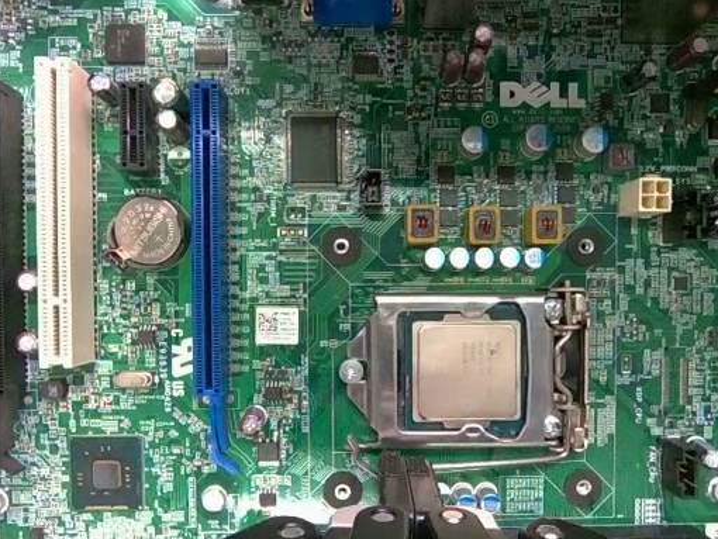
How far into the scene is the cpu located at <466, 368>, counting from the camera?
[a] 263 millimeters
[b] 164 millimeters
[b] 164 millimeters
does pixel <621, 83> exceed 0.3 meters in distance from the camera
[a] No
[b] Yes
[a] No
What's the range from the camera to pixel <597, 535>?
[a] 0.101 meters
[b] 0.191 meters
[a] 0.101 meters
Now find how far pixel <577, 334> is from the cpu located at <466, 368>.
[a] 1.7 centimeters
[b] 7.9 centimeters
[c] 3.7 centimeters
[c] 3.7 centimeters
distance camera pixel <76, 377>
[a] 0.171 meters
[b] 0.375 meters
[a] 0.171 meters
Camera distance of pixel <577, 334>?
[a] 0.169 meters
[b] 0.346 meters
[a] 0.169 meters
